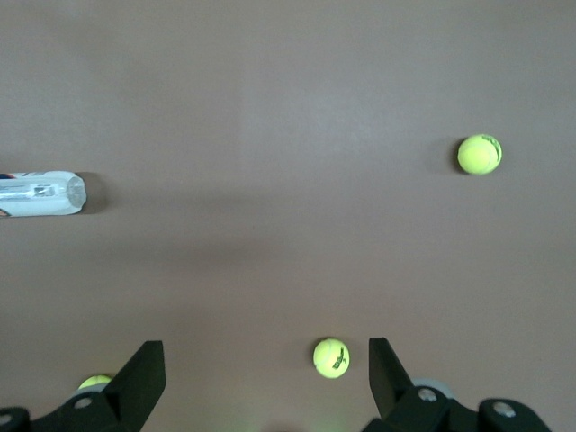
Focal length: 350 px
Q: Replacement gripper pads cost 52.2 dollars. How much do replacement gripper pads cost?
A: They cost 52.2 dollars.
Q: Please verify whether the lens is less than 100 cm from the surface at (474,238). (Y/N)
A: Y
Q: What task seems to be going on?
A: Picking up tennis balls
Q: How far is the surface at (214,300) located from the can at (40,194)? Roughly is fine.
A: 34 cm
Q: How much is the distance from the surface at (198,411) to the surface at (121,75)? Roughly is fine.
A: 67 cm
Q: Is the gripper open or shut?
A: Open
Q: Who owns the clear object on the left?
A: The photo can't show who owns it.
Q: How much distance separates the camera from the can at (40,194)? Roughly is fine.
A: 56 cm
